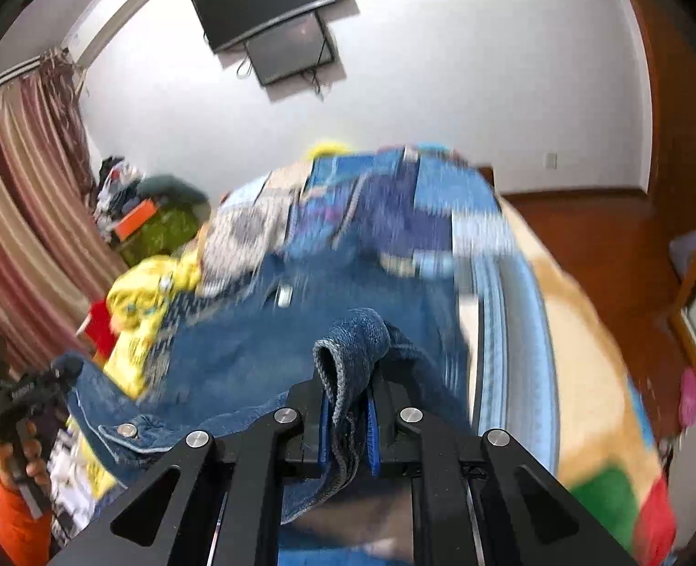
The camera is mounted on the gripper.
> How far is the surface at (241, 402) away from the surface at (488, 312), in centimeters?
31.2 centimeters
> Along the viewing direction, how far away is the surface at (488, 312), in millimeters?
307 millimeters
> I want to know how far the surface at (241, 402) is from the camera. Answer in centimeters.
29.5 centimeters
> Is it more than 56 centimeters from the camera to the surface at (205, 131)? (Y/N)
Y
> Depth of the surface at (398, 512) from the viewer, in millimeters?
173 millimeters
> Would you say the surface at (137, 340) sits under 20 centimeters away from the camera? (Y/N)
N
